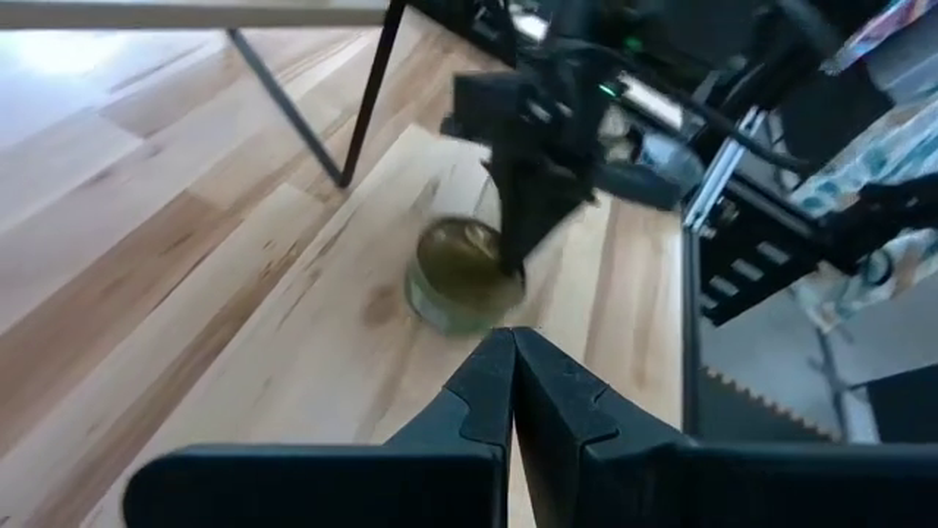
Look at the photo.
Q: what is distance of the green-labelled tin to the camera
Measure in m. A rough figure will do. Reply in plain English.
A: From the viewpoint of this photo, the green-labelled tin is 0.32 metres away.
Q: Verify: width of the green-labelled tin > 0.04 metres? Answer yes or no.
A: yes
